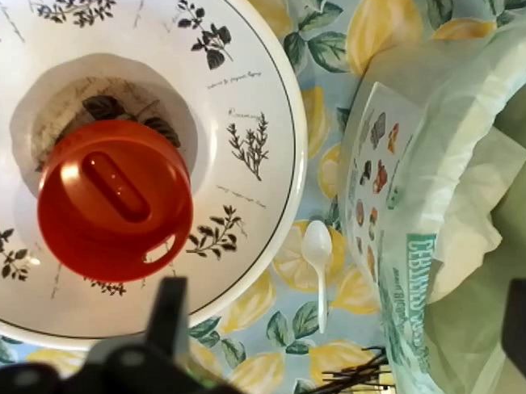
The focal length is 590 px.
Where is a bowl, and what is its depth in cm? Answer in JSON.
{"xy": [114, 206], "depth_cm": 51.0}
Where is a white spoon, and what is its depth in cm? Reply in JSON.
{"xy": [317, 254], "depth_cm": 59.0}
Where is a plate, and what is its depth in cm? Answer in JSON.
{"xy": [238, 37], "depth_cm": 44.4}
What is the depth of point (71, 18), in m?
0.449
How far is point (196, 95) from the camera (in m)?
0.493
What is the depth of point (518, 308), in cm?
15.5
